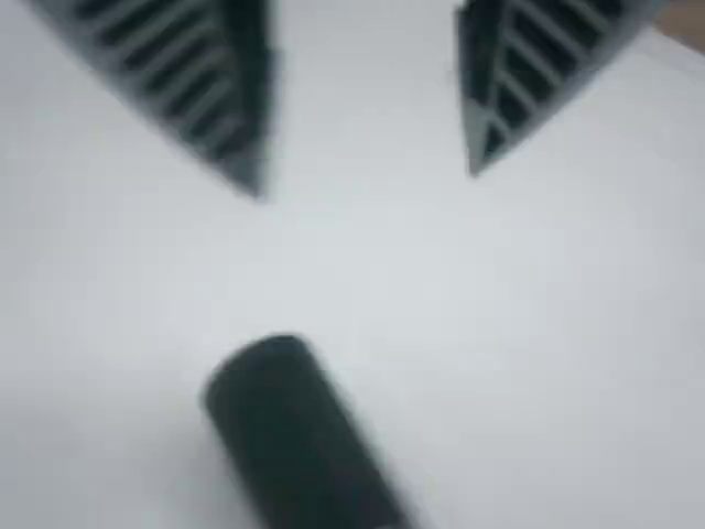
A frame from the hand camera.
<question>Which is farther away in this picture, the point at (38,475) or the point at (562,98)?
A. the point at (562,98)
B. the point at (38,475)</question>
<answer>B</answer>
